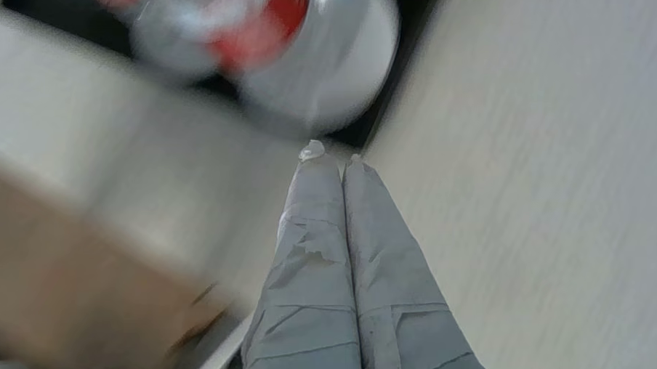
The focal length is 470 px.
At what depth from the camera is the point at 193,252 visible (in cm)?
32.0

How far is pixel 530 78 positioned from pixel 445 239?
103 mm

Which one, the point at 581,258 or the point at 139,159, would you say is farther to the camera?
the point at 139,159

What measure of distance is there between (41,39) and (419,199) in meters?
0.345

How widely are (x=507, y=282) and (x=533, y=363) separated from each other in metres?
0.043

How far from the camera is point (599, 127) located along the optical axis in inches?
10.16

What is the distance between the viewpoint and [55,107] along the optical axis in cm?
37.9

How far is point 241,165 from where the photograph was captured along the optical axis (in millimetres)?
321

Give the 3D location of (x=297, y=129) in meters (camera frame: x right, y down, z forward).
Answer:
(-0.021, -0.036, 0.312)

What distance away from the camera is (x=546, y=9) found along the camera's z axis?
0.914ft

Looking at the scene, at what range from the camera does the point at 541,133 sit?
266 mm

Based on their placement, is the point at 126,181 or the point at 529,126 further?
the point at 126,181

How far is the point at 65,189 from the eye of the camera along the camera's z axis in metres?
0.367

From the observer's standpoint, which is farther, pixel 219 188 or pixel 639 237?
pixel 219 188

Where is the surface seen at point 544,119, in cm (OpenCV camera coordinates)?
(11.9, -3.6, 26.7)

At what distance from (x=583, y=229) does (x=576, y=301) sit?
0.124 ft

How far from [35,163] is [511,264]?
0.371 m

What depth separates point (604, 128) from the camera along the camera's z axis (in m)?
0.257

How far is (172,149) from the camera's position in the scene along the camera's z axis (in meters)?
0.342

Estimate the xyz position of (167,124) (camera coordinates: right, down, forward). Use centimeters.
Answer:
(-12.2, -4.5, 34.7)

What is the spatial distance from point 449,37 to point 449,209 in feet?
0.349
